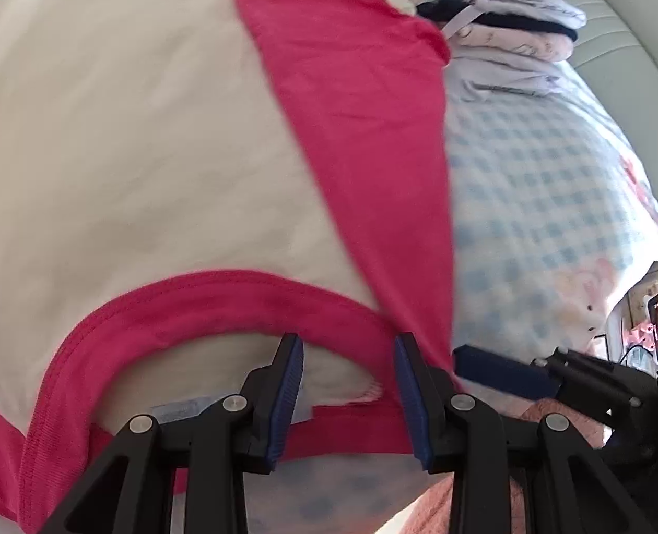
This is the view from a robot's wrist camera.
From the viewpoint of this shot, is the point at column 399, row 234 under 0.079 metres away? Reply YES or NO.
NO
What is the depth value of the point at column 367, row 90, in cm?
20.0 centimetres, roughly.
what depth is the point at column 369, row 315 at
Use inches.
5.6 inches.
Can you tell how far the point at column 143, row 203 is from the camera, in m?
Depth: 0.117 metres.
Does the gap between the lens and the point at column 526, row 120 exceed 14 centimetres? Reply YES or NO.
YES
